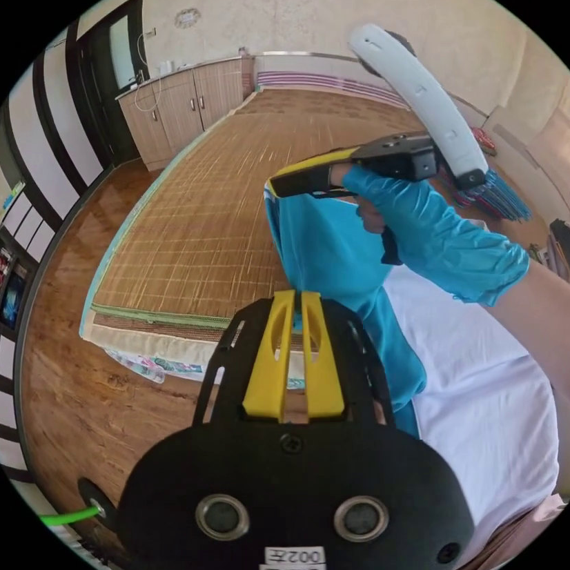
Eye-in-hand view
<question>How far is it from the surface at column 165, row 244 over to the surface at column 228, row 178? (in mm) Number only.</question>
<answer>228</answer>
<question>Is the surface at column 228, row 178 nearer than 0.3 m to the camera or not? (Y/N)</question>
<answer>N</answer>
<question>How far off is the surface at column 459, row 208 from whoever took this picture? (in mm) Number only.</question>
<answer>407</answer>
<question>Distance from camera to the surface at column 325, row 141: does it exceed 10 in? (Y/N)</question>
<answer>Y</answer>
